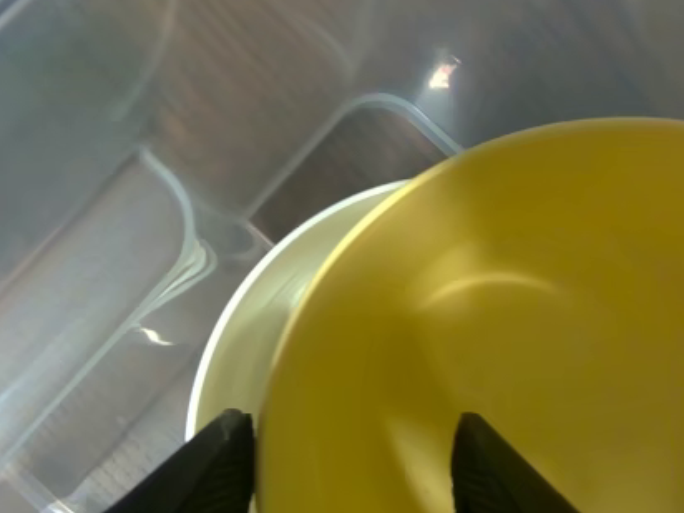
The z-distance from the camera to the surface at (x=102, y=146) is 17.8 centimetres.
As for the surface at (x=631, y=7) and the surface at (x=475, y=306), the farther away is the surface at (x=631, y=7).
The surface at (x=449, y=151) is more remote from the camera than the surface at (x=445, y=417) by 6.3 centimetres.
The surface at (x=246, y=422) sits 9.3 centimetres from the camera.
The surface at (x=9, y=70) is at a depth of 17.6 centimetres.
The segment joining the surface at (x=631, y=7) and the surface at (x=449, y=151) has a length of 9.6 centimetres.
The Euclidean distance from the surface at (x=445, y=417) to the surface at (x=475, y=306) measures 2.8 centimetres.
